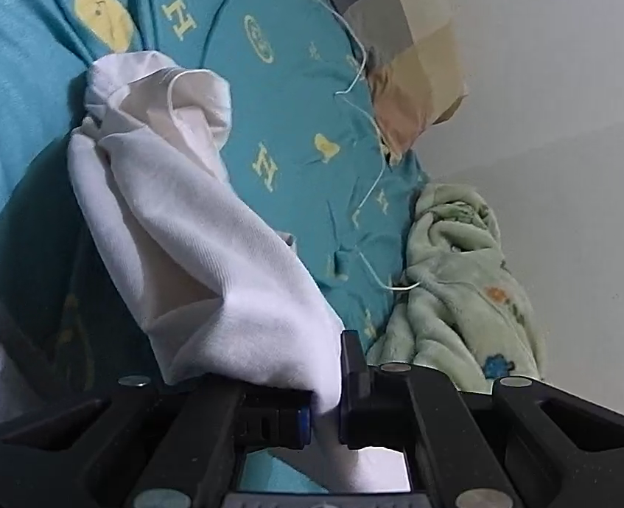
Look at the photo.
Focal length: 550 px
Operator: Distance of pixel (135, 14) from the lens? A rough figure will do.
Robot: 0.45 meters
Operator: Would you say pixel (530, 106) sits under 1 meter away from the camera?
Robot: No
